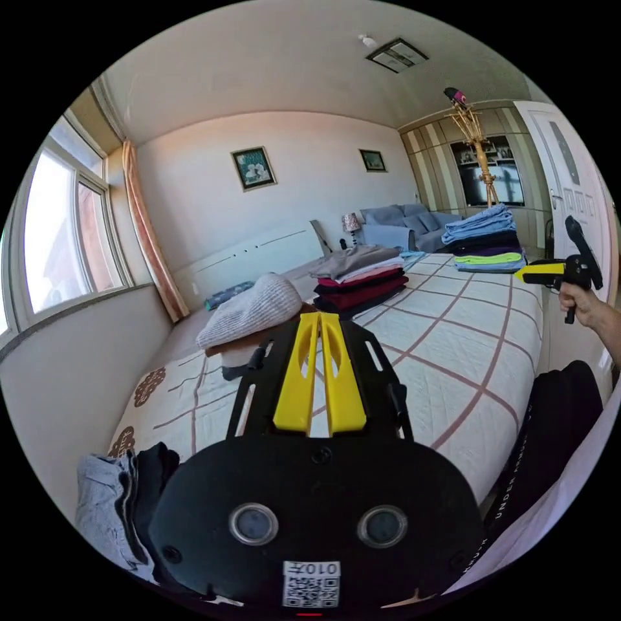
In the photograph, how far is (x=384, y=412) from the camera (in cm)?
6.4

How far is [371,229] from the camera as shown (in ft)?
7.196

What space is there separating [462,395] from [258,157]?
2829 millimetres

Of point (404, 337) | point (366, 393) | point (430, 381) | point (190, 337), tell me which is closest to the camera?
point (366, 393)

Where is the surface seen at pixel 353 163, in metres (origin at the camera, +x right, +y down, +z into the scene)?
(0.663, -2.467, 2.256)

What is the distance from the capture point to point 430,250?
6.614ft

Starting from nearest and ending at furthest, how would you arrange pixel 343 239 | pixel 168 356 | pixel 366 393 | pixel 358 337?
pixel 366 393
pixel 358 337
pixel 168 356
pixel 343 239

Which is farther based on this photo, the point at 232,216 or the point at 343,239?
the point at 343,239

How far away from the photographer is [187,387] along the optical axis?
571mm

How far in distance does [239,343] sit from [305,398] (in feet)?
1.528

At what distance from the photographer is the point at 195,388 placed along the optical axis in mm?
551

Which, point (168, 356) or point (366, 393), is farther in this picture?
point (168, 356)

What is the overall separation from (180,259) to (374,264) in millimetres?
2169

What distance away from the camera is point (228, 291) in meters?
1.869

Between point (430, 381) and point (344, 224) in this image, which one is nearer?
point (430, 381)

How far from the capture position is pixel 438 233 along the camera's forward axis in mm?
2161

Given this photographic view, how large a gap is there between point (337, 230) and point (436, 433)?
268.6cm

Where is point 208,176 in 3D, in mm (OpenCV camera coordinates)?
(-1254, -1697, 1580)

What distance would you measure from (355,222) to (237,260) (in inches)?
65.14

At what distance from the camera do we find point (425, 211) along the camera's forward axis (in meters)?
2.747

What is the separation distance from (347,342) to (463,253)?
3.161 ft

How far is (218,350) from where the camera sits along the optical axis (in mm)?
471

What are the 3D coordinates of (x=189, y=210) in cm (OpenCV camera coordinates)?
(-144.1, -124.8, 162.7)
